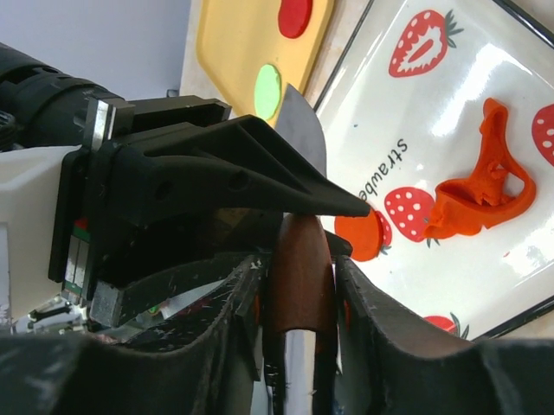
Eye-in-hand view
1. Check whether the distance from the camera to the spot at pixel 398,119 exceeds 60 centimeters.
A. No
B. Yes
A. No
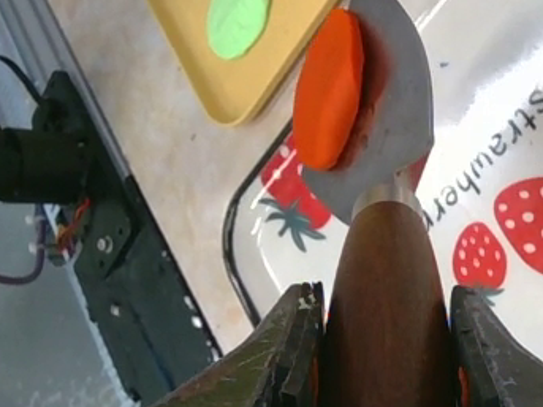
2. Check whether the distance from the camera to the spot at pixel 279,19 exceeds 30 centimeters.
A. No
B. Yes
B. Yes
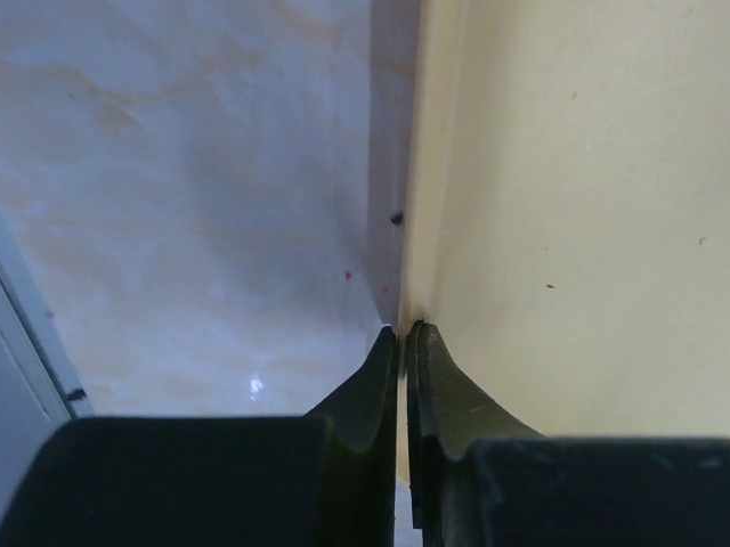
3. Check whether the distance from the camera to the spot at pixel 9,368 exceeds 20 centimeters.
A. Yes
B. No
A. Yes
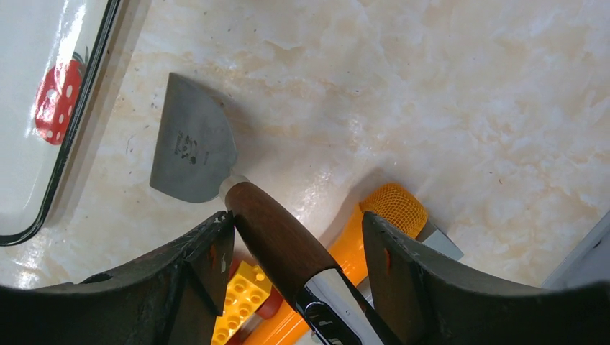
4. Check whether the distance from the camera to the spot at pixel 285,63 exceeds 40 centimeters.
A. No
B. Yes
A. No
